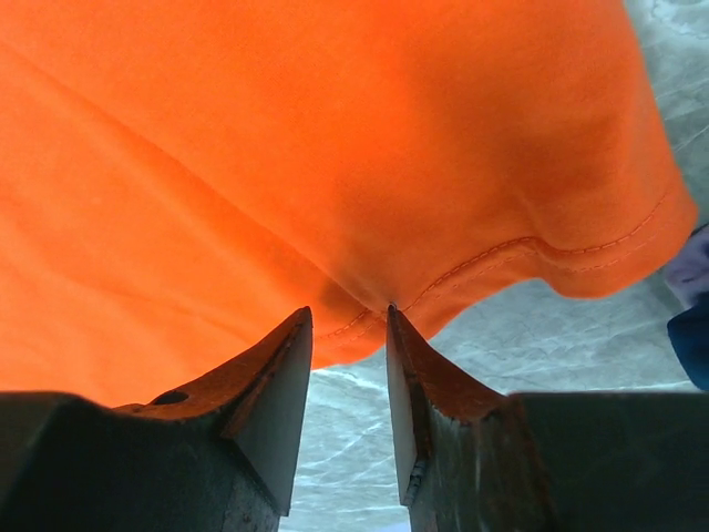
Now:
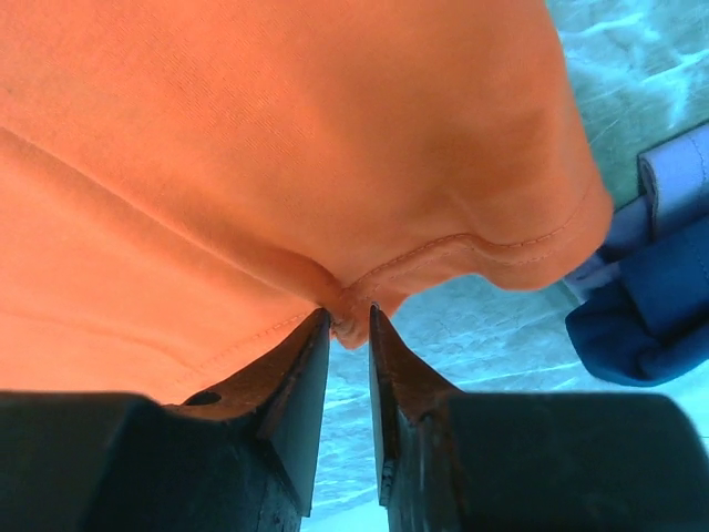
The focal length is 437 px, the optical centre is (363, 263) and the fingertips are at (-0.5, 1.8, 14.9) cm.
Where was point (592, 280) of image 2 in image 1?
[700, 283]
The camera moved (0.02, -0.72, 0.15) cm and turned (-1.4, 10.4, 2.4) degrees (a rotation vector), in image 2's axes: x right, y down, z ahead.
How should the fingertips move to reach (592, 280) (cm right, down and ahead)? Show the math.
In image 1: (700, 283)
Lens distortion: small, but the parallax is too slight for a reliable depth
Estimated depth ~ 15.3 cm
Right of the camera = (x - centre x) * depth / focal length = (592 - 363) * 15.3 / 437 = 8.0 cm
Down from the camera = (y - centre y) * depth / focal length = (280 - 263) * 15.3 / 437 = 0.6 cm
From the fingertips = (right, down, depth) - fingertips = (8.0, 0.6, 15.3) - (-0.5, 1.8, 14.9) = (8.5, -1.2, 0.4) cm
Would closing now pinch that exact spot? no
